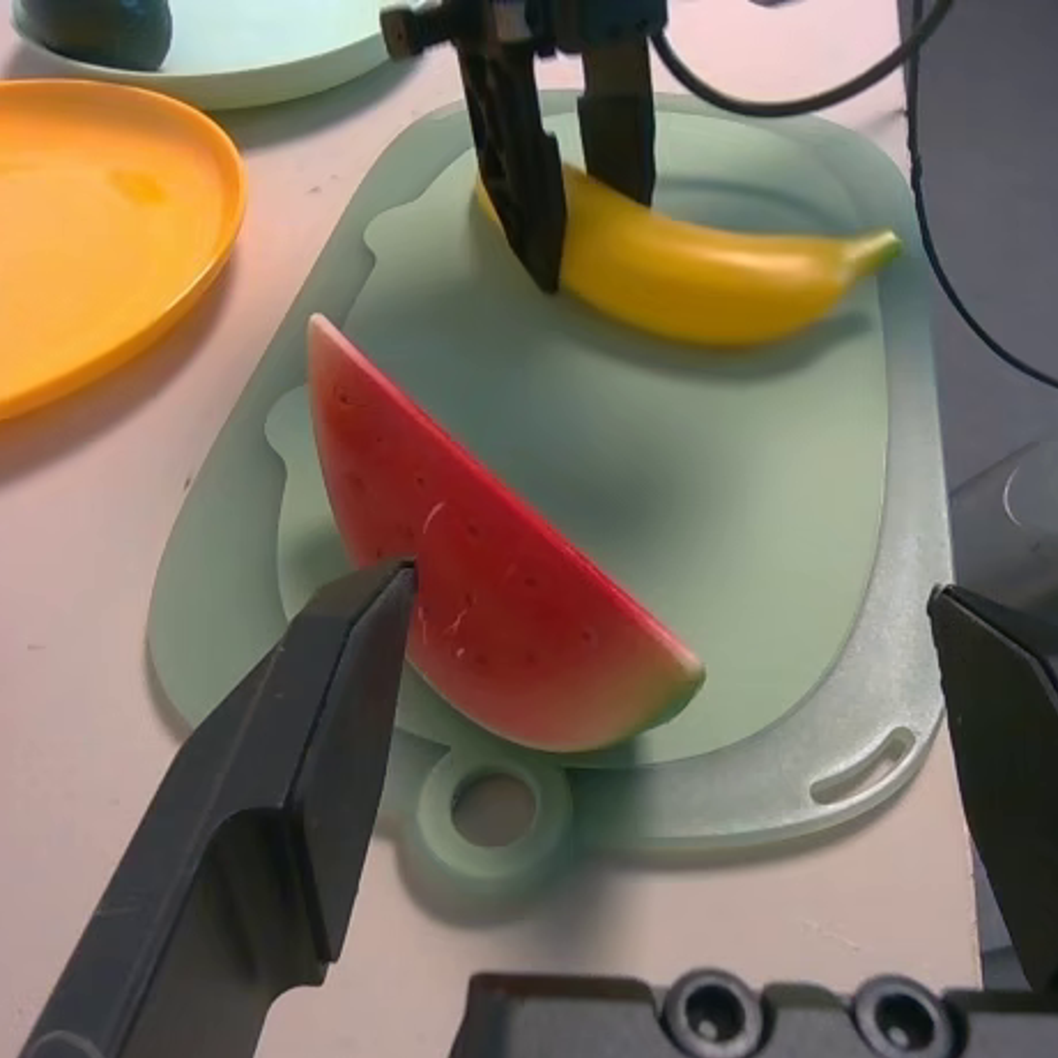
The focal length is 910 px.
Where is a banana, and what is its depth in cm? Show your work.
Position in the image: (698, 286)
Endpoints: (563, 241), (840, 297)
Size in pixels = √((840 − 563)² + (297 − 241)²) = 283 px
Actual size ≈ 9.2 cm
Depth = focal length × actual size ÷ size in pixels = 910 × 9.2 ÷ 283 = 29.6 cm
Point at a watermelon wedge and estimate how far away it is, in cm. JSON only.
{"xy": [523, 633], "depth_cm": 17.4}
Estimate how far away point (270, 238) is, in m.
0.336
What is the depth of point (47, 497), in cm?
26.1
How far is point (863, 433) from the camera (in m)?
0.265
